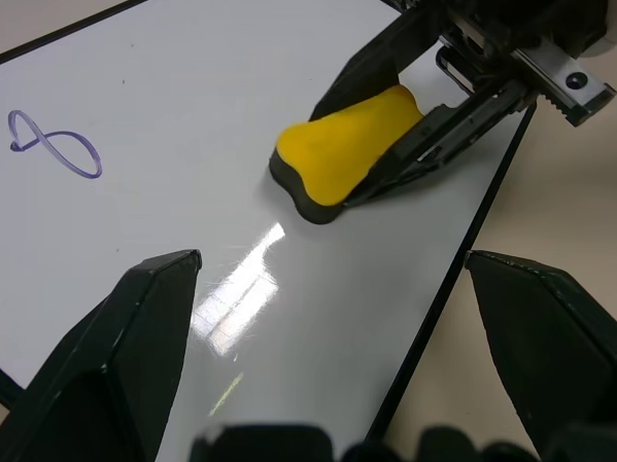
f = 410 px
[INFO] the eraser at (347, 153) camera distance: 16.1 cm.
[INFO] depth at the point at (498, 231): 18.9 cm.
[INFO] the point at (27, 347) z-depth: 12.0 cm.
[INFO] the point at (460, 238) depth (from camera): 18.1 cm.
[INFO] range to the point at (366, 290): 15.8 cm.
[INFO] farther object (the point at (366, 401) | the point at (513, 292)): The point at (366, 401).
